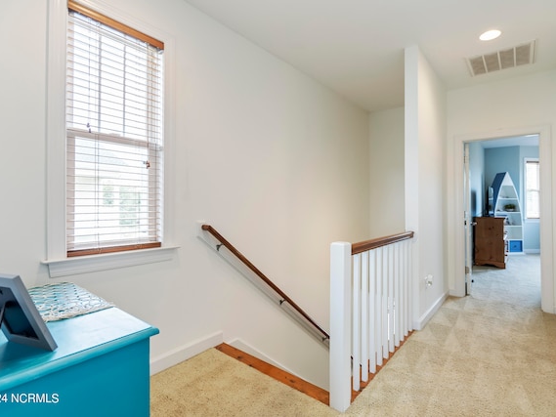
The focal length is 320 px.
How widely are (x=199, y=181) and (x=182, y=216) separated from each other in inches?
11.7

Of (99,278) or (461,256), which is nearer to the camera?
(99,278)

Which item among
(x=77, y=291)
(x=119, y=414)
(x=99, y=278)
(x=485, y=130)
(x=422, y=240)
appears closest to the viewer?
(x=119, y=414)

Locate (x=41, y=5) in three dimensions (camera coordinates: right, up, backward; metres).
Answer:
(-1.18, 1.02, -1.62)

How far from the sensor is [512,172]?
734 centimetres

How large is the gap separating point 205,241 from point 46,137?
1168 mm

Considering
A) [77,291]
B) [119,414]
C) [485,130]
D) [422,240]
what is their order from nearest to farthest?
[119,414], [77,291], [422,240], [485,130]

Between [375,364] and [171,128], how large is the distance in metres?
2.12

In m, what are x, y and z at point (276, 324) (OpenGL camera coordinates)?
(-0.02, -1.10, -3.01)

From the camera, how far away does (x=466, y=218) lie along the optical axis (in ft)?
12.8

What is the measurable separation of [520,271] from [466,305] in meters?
2.71

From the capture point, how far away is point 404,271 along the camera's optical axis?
8.65 feet

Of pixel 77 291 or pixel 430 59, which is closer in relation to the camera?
pixel 77 291

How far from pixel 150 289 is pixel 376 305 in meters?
1.51

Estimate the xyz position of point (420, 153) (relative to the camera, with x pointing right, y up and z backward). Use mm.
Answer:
(1301, 499, -2867)

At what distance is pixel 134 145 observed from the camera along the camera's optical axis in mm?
2057

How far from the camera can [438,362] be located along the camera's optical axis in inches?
87.3

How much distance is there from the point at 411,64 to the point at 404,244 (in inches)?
64.8

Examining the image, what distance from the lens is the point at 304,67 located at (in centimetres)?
336

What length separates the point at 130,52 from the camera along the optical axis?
2.03m

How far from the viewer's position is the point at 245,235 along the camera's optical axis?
2744 millimetres

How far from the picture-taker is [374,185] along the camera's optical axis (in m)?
4.91

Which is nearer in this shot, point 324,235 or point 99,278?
point 99,278
